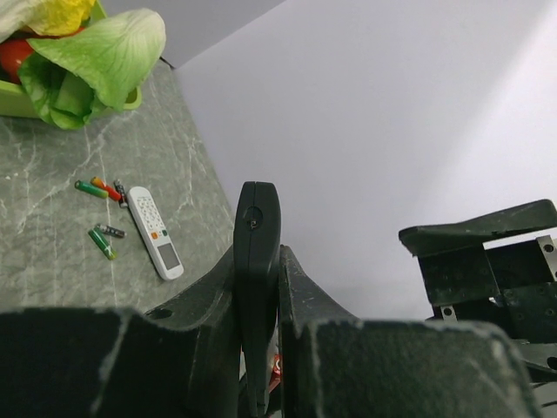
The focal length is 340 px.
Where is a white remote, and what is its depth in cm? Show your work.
Location: (145, 215)
Opposite edges: (134, 187), (174, 279)
Apparent size = sqrt((174 - 134)**2 + (279 - 187)**2) = 100 px
True size ~ 14.4 cm
Distance from the camera = focal length * true size / apparent size = 340 * 14.4 / 100 = 49.0 cm
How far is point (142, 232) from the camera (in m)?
0.480
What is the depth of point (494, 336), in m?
0.034
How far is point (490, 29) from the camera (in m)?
0.722
